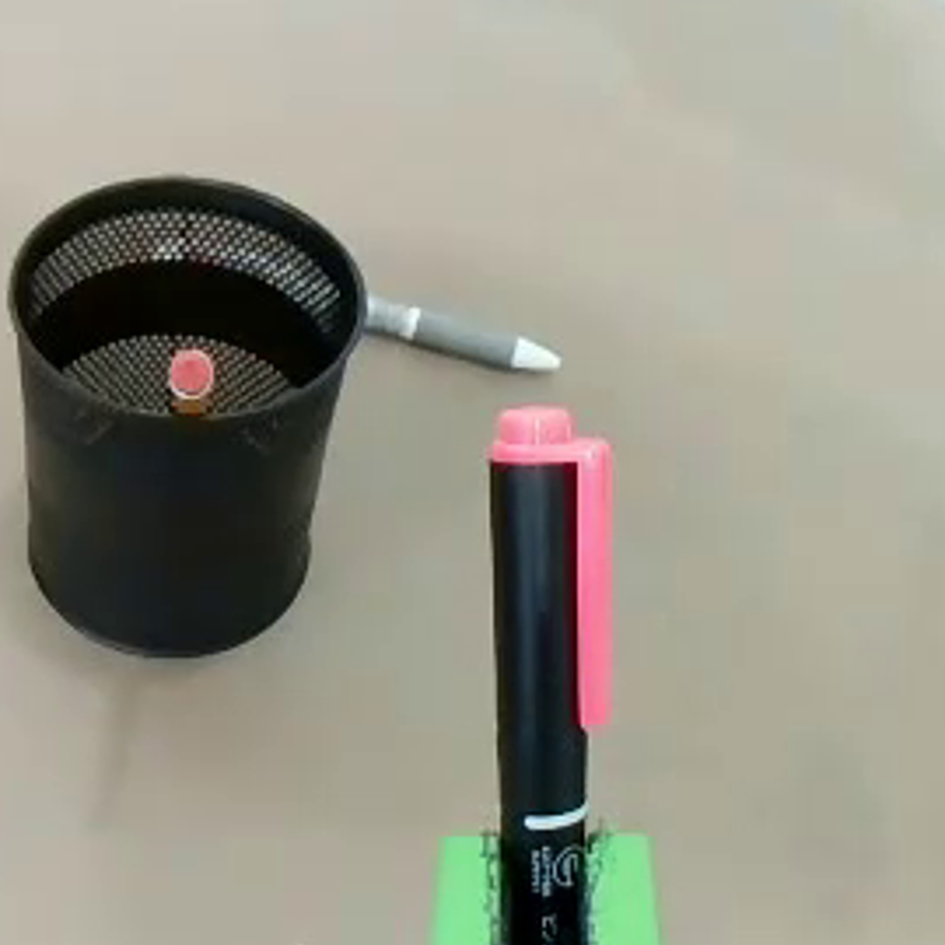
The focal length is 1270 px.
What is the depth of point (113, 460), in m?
0.26
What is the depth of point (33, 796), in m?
0.30
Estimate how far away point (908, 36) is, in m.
0.68
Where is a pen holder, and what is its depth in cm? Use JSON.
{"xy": [190, 467], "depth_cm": 26.8}
